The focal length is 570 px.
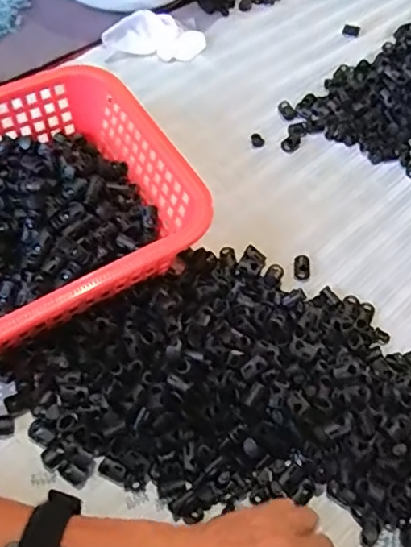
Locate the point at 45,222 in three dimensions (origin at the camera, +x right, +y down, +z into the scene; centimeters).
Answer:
(-12.8, -4.1, 45.4)

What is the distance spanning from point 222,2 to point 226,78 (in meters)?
0.13

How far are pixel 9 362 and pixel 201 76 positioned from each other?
37.0 centimetres

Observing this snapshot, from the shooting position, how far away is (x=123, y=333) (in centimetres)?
42.3

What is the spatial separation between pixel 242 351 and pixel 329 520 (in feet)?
0.42

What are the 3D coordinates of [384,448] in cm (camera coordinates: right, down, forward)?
(12.6, 12.3, 40.4)

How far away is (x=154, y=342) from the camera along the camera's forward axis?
0.42 m

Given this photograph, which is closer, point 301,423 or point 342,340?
point 301,423

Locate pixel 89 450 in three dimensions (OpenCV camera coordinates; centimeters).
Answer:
(-8.2, 12.4, 40.2)

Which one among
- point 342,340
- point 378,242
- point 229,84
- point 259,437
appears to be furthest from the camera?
point 229,84

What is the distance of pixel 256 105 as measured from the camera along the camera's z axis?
1.970ft

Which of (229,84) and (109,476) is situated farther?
(229,84)

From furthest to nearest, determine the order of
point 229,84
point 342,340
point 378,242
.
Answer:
point 229,84 > point 378,242 > point 342,340

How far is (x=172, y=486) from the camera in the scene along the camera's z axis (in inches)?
15.51

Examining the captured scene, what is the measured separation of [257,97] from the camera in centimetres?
60.7

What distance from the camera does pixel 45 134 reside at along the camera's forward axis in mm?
515

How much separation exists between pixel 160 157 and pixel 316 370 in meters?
0.21

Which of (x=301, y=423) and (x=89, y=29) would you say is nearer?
(x=301, y=423)

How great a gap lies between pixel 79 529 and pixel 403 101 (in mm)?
501

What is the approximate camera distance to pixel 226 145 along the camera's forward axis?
22.52 inches

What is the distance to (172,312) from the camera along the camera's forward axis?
438 millimetres

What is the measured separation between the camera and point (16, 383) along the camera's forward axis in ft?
1.40

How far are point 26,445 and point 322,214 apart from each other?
0.33 m
